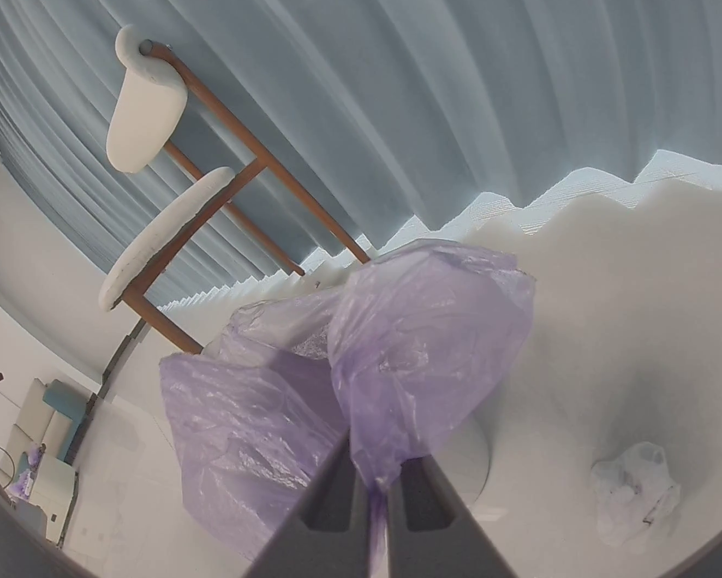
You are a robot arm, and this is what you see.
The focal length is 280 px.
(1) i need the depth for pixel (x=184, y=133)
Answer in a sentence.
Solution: Looking through the camera, pixel (x=184, y=133) is about 65.0 centimetres away.
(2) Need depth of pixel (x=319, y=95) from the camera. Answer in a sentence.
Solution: The image puts pixel (x=319, y=95) at a depth of 51.9 centimetres.
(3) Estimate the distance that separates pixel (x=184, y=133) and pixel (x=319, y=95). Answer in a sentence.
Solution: The actual distance between pixel (x=184, y=133) and pixel (x=319, y=95) is close to 42.5 centimetres.
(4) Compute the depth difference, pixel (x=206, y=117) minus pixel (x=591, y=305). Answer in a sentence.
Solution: Relative to the camera, pixel (x=206, y=117) is deeper than pixel (x=591, y=305) by 26.3 centimetres.
